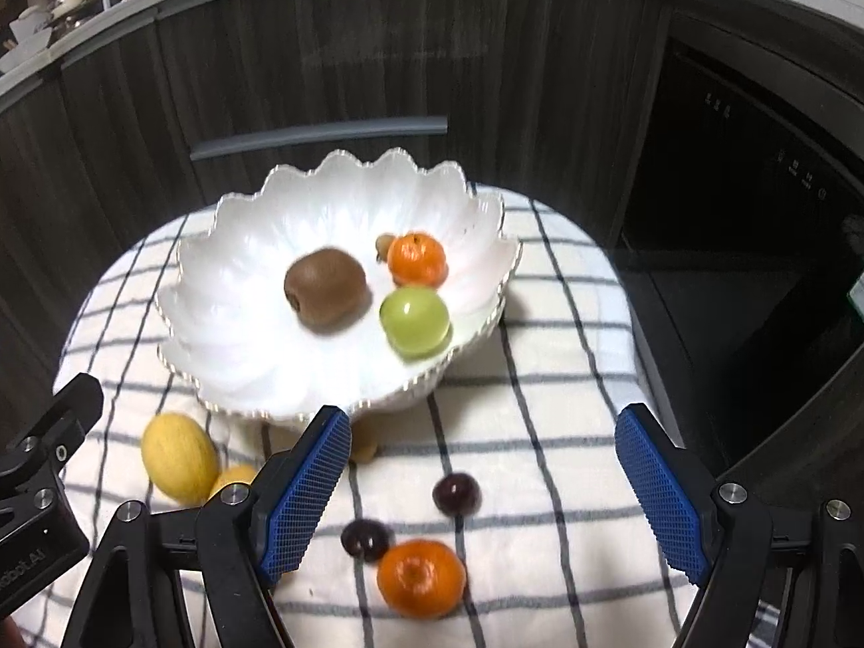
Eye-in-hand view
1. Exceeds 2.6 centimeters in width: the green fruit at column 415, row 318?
yes
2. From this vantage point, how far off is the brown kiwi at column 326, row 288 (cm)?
29 centimeters
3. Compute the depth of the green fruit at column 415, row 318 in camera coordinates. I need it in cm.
27 centimeters
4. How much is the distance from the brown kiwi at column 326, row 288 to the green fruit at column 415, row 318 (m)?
0.07 meters
